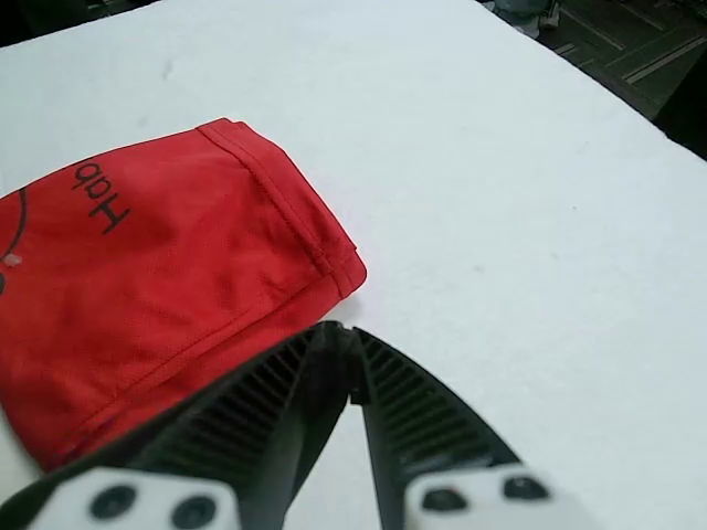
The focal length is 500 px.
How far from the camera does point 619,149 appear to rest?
333mm

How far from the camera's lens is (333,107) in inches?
13.18

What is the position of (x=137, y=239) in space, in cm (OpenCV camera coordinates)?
(-10.7, -1.2, 23.6)

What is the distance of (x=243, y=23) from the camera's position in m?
0.373

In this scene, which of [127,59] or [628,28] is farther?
[628,28]

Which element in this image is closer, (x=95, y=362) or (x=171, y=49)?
(x=95, y=362)

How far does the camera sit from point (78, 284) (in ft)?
0.745

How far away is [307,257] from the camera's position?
237 mm

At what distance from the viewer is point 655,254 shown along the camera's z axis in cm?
28.9

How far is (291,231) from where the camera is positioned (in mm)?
240

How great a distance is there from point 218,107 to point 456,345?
21.5 cm

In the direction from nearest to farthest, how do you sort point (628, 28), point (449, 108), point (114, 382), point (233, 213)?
point (114, 382) < point (233, 213) < point (449, 108) < point (628, 28)

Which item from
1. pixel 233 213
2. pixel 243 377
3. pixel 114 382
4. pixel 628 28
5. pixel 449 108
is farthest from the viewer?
pixel 628 28

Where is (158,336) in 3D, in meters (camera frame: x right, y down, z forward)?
(-0.088, 0.030, 0.214)

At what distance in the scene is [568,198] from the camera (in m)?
0.307

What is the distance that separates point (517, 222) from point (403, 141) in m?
0.089

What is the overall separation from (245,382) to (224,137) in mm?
202

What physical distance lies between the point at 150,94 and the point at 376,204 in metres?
0.168

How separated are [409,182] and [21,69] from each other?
26.9 cm

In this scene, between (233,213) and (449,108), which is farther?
(449,108)

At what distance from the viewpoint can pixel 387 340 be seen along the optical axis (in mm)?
249

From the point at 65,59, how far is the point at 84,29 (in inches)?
1.34

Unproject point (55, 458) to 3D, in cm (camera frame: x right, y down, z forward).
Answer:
(-12.1, 7.6, 19.6)
